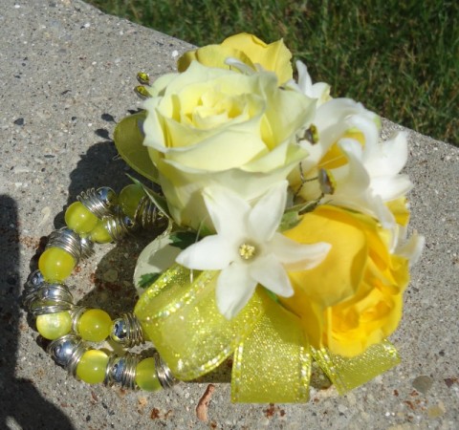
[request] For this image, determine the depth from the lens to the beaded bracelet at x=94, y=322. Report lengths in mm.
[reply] 398
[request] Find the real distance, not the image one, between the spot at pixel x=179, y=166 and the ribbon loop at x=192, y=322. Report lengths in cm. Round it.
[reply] 6
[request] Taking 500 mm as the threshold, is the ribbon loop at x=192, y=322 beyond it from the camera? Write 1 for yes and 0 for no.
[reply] 0
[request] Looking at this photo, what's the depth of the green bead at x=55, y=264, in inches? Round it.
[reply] 16
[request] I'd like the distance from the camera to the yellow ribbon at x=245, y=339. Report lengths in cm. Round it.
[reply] 37
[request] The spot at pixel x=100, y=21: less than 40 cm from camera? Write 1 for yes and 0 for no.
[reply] 0
